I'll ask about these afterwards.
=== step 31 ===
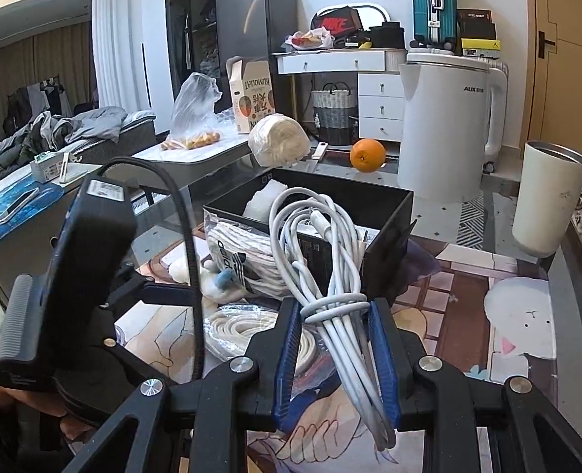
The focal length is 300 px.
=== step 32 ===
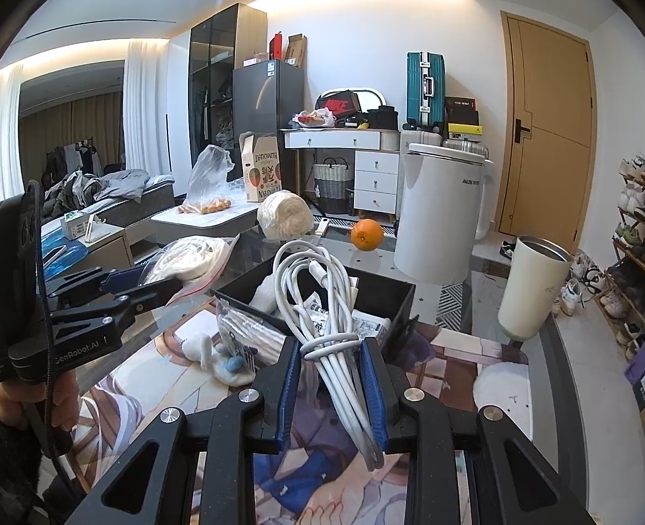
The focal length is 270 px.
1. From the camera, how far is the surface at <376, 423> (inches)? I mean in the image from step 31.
3.5
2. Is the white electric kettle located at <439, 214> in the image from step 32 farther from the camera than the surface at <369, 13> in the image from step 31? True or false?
False
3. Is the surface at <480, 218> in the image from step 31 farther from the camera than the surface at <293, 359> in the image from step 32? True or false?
True
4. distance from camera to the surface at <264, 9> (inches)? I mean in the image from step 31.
70.9
